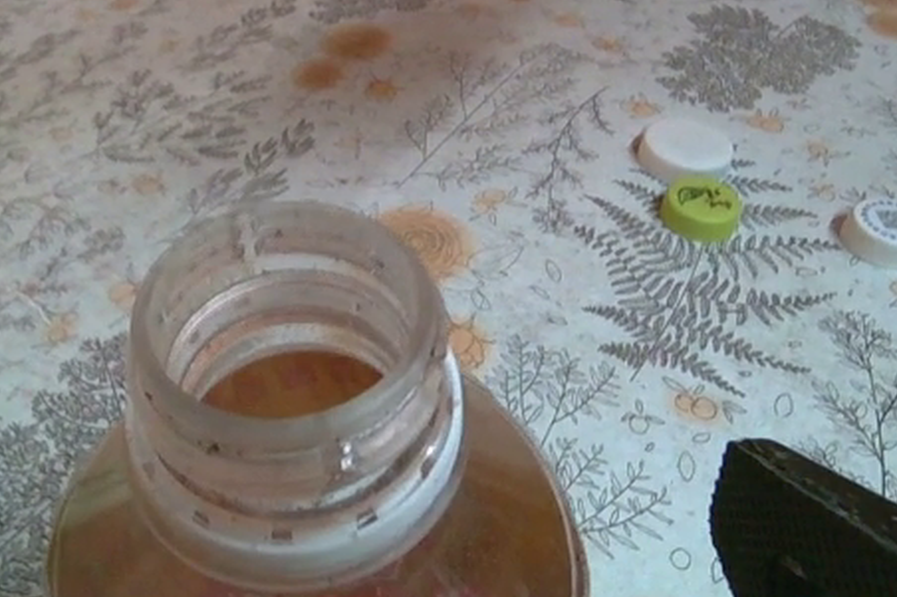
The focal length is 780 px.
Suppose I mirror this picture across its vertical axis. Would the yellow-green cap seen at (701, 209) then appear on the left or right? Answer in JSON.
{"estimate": "left"}

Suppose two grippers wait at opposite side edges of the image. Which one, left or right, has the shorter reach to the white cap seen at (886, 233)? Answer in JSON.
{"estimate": "right"}

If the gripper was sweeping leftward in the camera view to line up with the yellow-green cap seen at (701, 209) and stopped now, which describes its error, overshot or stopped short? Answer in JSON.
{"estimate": "overshot"}

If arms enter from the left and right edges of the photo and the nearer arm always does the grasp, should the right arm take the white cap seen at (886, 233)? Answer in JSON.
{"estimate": "yes"}

